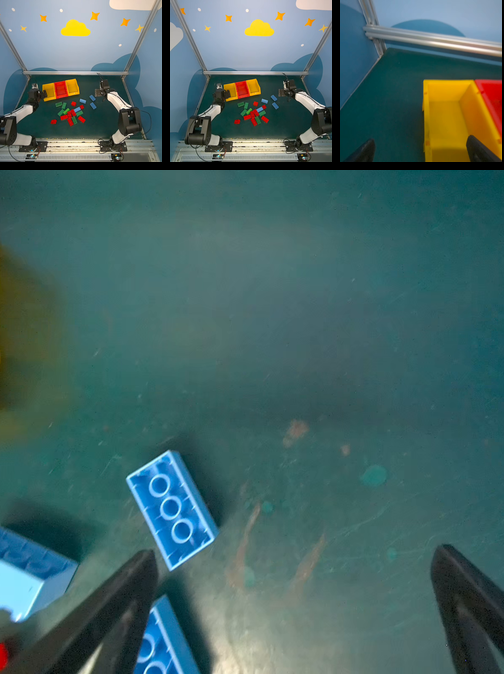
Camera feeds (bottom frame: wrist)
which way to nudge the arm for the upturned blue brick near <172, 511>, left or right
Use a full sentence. With the gripper as reference, the upturned blue brick near <172, 511> sits to the left.
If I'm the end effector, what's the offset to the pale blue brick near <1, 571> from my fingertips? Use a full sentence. Relative to the gripper's fingertips, the pale blue brick near <1, 571> is positioned 16.6 centimetres left, 7.2 centimetres down and 4.9 centimetres forward.
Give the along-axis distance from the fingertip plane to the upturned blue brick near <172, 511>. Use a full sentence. Along where the gripper points, the separation between its tips and the upturned blue brick near <172, 511> is 7.9 centimetres.
